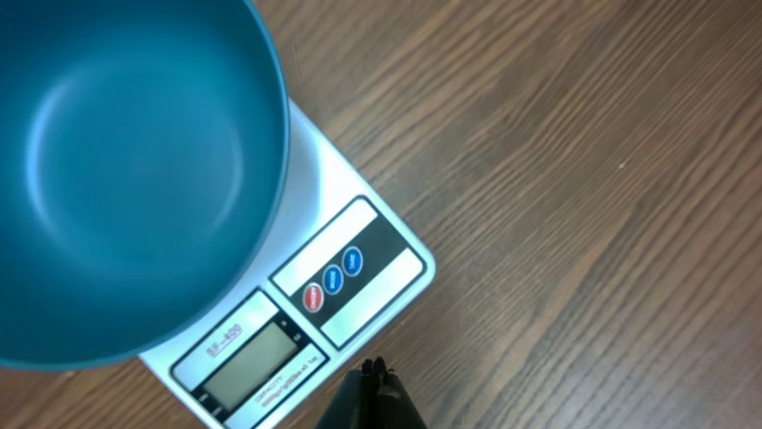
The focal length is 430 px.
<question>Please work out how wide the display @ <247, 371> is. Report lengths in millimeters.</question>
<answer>21mm.</answer>
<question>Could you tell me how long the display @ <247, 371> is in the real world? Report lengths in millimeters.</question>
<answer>51mm.</answer>
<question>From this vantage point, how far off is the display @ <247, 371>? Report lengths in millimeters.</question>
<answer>232mm.</answer>
